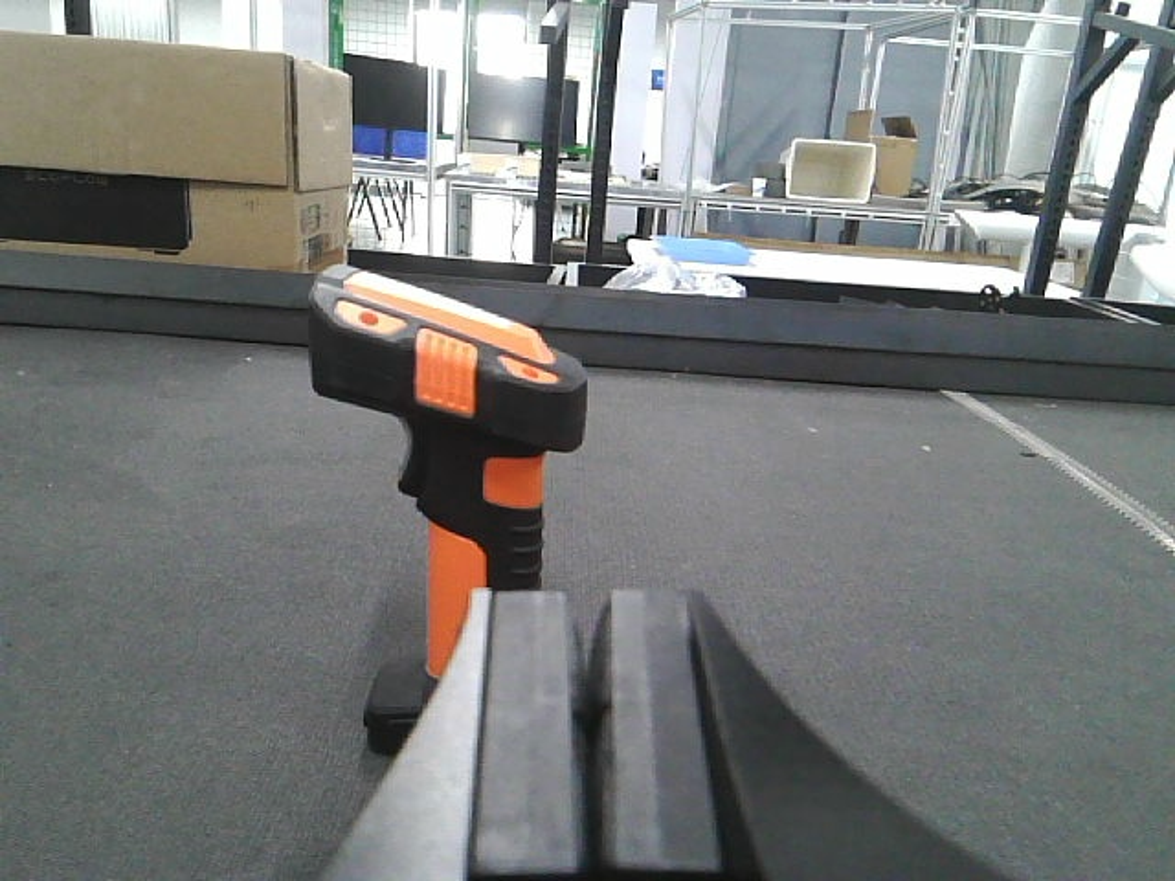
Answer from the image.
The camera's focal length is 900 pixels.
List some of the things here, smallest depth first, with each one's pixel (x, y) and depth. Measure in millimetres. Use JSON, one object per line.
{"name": "orange black handheld scanner", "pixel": [481, 397], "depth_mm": 308}
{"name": "cardboard box", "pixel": [167, 153], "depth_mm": 938}

